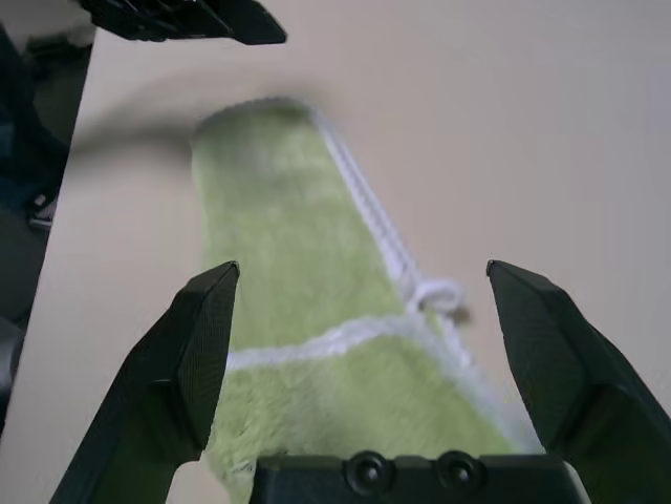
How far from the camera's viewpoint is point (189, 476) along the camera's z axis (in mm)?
177

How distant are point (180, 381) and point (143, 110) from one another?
338 millimetres

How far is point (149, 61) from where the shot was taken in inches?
15.43

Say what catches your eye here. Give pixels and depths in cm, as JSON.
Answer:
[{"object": "towel", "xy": [284, 274], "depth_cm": 21.8}]

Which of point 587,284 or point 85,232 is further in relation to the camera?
point 85,232

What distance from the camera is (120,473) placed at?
67 millimetres

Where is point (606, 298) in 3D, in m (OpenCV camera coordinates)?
(0.122, 0.021, 0.181)

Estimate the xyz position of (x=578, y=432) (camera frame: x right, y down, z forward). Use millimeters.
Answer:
(48, 35, 79)

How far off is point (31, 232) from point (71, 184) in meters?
1.098

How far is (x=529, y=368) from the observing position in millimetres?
97

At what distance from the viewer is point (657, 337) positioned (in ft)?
0.550

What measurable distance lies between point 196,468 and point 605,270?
203mm

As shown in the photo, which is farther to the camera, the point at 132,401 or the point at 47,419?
the point at 47,419

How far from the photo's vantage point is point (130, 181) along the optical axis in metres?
0.302

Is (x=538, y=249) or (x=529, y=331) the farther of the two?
(x=538, y=249)

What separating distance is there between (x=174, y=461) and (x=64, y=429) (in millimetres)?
151

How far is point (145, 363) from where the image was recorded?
0.082 metres

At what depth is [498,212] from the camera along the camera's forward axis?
21.5cm
